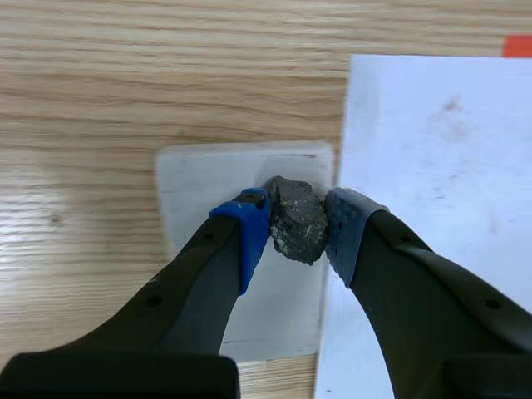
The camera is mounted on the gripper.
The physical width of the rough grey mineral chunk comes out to 23 millimetres.
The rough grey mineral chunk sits 130 millimetres from the camera.
